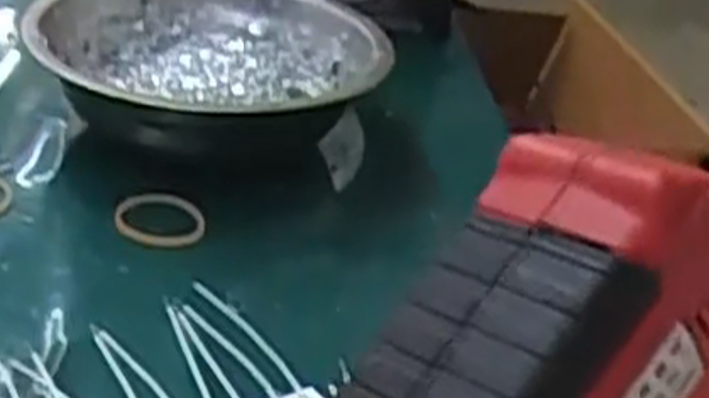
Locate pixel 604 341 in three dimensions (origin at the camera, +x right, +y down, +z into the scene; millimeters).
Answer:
(28, 16, 143)

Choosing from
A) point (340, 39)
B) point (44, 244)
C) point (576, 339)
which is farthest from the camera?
point (340, 39)

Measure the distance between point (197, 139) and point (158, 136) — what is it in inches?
0.65

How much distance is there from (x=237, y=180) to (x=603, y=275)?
0.281 metres

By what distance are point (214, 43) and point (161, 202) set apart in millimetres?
105

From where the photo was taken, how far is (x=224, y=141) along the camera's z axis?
15.62 inches

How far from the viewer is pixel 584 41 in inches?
51.09

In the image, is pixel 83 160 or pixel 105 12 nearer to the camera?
pixel 83 160

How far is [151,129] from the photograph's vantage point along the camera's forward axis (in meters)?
0.403

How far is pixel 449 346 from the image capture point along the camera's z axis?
5.73 inches

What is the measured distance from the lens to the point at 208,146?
40.0 cm

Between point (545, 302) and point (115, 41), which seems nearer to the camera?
point (545, 302)

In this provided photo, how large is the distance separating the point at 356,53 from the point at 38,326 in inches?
6.84

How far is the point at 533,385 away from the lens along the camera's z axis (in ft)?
0.455

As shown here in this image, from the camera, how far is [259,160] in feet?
1.343

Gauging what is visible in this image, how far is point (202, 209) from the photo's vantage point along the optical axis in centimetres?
40.2

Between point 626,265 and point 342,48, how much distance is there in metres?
0.333

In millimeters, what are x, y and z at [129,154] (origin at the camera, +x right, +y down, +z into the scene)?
(-78, -15, 424)

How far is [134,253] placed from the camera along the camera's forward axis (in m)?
0.374

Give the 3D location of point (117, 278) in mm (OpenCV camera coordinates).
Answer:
(-70, 24, 362)

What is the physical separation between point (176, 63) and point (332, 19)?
0.209 feet

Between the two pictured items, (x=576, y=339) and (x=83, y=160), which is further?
(x=83, y=160)

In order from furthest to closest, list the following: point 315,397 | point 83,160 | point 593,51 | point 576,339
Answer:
point 593,51 → point 83,160 → point 315,397 → point 576,339
